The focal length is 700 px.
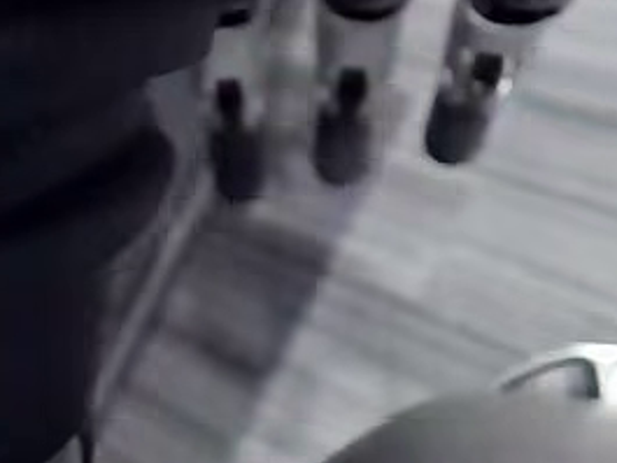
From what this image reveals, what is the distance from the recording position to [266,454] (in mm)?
602

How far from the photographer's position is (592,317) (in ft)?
1.747

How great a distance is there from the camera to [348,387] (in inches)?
23.27

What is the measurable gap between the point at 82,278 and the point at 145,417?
25.19 inches

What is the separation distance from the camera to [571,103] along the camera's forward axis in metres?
0.576

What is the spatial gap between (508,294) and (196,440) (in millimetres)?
304

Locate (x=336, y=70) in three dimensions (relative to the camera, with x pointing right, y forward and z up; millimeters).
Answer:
(5, 134, 30)

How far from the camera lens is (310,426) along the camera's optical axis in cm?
59.4

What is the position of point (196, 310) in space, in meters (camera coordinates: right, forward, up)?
(-0.107, 0.666, -0.076)

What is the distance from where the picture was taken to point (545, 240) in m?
0.559

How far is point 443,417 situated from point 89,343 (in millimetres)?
96

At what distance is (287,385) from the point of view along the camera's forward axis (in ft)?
2.003

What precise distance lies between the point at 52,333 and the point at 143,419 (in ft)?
2.092

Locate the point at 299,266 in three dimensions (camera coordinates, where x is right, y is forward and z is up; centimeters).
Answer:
(-0.8, 63.5, -3.2)

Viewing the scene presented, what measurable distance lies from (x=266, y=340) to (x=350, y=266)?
0.102 meters

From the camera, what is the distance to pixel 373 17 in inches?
4.54

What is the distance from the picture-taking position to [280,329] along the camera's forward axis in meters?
0.627

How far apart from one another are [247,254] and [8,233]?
610 millimetres
